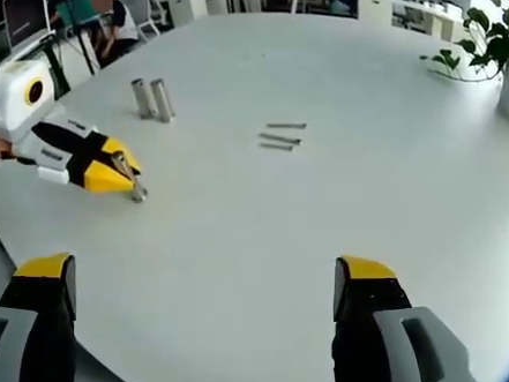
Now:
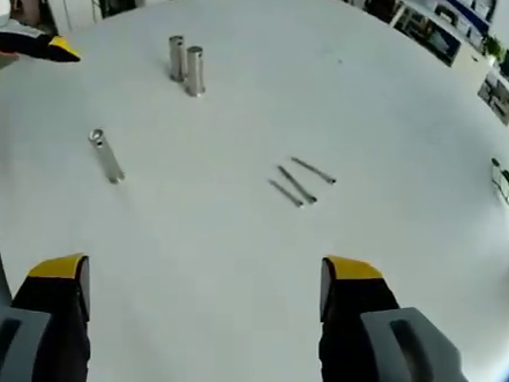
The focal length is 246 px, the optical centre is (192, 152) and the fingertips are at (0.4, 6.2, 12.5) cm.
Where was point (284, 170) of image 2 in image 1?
[265, 134]
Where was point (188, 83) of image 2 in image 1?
[160, 114]
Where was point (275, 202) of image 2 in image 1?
[270, 156]
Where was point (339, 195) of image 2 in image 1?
[315, 132]
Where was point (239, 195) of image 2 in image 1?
[242, 163]
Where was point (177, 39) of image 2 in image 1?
[138, 82]
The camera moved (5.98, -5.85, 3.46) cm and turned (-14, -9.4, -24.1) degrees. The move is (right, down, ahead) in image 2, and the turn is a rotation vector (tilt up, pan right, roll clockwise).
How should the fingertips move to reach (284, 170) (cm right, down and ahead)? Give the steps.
Match in image 1: (265, 134)
Lens distortion: small
Without the rotation = (265, 134) rotated by (14, 9.4, 24.1) degrees = (328, 114)
Disparity in y = 114 - 170 = -56 px
Pixels from centre = 114 - 152 = -38 px
Depth = (focal length * move down - pixels from centre * move ahead) / disparity = (246 * (-5.85) - (-38) * 3.46) / (-56) = (-1439.1 - (-131.48)) / (-56) = -1307.62 / (-56) = 23.4 cm
Right of the camera: about 9.2 cm
Down from the camera: about 1.8 cm
From the fingertips = (right, down, depth) - fingertips = (9.2, 1.8, 23.4) - (0.4, 6.2, 12.5) = (8.8, -4.4, 10.9) cm
Would the fingertips close on that exact spot? no
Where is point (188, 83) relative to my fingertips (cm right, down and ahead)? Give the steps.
Match in image 1: (160, 114)
Lens distortion: small
Without the rotation = (160, 114) rotated by (14, 9.4, 24.1) degrees = (231, 48)
Disparity in x = 231 - 188 = 43 px
Pixels from centre = 231 - 192 = 39 px
Depth = (focal length * move right - pixels from centre * move ahead) / disparity = (246 * 5.98 - 39 * 3.46) / 43 = (1471.08 - 134.94) / 43 = 1336.14 / 43 = 31.1 cm
Right of the camera: about -0.5 cm
Down from the camera: about -9.0 cm
From the fingertips = (right, down, depth) - fingertips = (-0.5, -9.0, 31.1) - (0.4, 6.2, 12.5) = (-0.9, -15.2, 18.6) cm
Would the fingertips close on that exact spot? no
